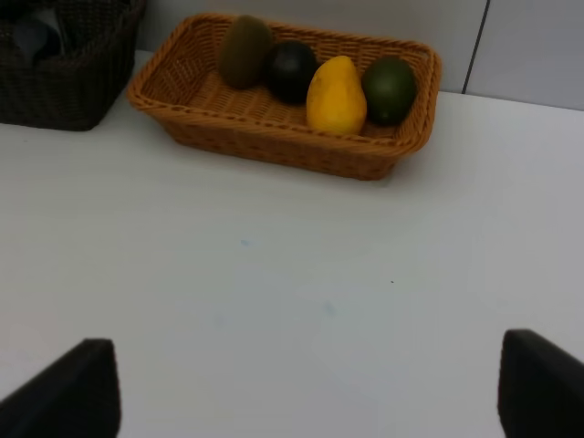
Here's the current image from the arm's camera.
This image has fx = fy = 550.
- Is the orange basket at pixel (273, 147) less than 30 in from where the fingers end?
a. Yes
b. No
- a
